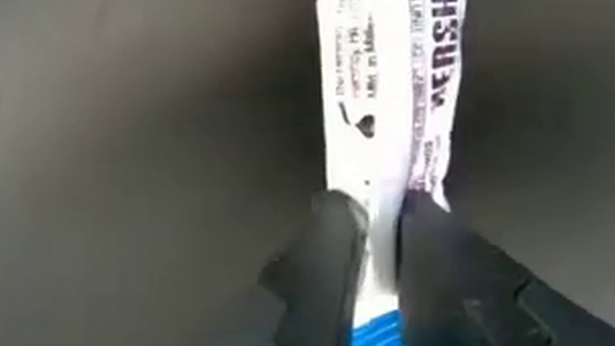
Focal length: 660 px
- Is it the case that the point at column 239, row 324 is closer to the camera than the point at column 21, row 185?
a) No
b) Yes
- b
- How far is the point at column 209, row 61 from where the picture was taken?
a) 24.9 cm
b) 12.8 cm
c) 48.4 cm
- b
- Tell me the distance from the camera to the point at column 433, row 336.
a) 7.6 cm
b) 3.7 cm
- a
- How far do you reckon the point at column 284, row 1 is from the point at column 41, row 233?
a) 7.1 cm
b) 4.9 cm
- a
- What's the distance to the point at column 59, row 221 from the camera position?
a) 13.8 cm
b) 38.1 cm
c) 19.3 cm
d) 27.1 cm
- a
